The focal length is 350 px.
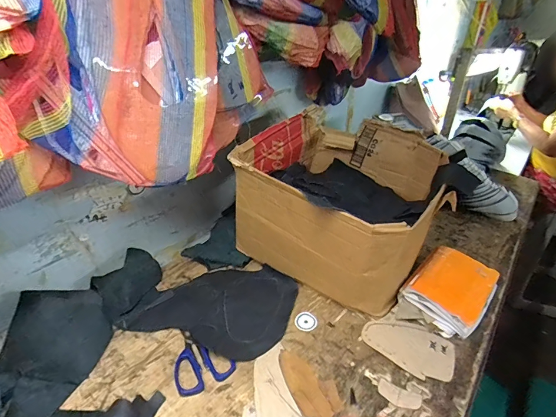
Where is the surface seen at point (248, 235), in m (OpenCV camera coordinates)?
(-0.059, 0.056, 0.728)

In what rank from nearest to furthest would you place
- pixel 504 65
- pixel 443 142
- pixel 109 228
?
pixel 109 228 < pixel 443 142 < pixel 504 65

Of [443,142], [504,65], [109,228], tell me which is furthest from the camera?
[504,65]

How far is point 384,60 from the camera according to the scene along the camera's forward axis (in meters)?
0.850

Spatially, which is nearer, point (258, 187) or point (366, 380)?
point (366, 380)

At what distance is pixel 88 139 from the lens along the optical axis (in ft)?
1.497

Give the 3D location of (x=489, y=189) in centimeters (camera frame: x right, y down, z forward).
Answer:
(59.7, -5.4, 93.0)

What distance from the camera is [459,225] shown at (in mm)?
906

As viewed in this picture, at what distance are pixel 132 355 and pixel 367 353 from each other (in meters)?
0.382

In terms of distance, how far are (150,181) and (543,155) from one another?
4.942 feet

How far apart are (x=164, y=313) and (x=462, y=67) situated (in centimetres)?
120.2

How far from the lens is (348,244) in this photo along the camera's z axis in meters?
0.559

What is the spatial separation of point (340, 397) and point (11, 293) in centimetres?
53.2

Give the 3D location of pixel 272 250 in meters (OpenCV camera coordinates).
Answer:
(-0.009, 0.082, 0.698)

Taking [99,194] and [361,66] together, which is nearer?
[99,194]

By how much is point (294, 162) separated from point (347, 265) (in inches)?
14.13

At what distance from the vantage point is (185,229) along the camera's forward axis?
0.802 m

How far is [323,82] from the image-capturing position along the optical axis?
0.907 meters

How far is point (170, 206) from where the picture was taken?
752 mm

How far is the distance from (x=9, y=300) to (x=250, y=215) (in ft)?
1.306

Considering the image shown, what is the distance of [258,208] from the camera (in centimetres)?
66.3

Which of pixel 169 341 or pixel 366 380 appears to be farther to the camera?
pixel 169 341

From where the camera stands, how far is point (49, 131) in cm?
42.9
